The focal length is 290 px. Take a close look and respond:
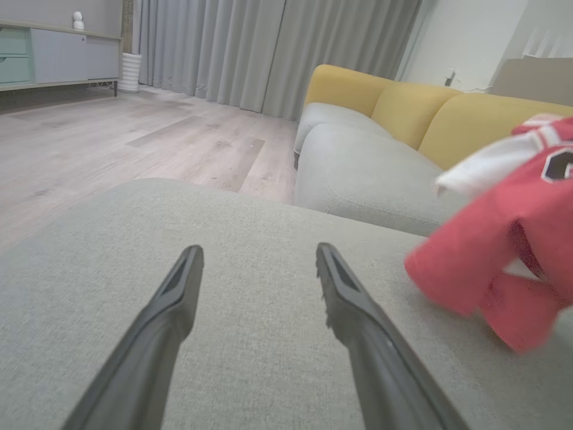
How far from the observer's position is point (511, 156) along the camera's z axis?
0.303m

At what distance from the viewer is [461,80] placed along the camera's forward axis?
207.9cm

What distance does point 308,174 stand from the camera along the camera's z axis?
3.465ft

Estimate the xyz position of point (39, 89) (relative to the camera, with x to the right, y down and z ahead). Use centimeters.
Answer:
(-207.0, -106.3, 223.7)

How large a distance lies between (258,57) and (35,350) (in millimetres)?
3911

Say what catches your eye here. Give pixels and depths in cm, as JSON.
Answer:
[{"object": "garment", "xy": [550, 226], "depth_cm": 22.3}]

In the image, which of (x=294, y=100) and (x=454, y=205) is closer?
(x=454, y=205)

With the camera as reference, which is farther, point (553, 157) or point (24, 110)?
point (24, 110)

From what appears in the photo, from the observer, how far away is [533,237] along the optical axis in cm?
23.0

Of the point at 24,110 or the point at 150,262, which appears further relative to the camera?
the point at 24,110

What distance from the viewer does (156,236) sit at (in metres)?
0.328

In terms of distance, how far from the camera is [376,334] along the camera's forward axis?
2.72 inches

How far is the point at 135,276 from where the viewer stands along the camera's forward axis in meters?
0.264

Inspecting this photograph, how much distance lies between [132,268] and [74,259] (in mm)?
61

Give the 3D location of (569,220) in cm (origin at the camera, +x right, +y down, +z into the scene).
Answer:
(19.9, 0.4, 21.5)

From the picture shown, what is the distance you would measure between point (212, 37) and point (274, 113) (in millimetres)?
1146

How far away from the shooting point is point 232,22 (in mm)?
3386

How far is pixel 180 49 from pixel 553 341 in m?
4.178
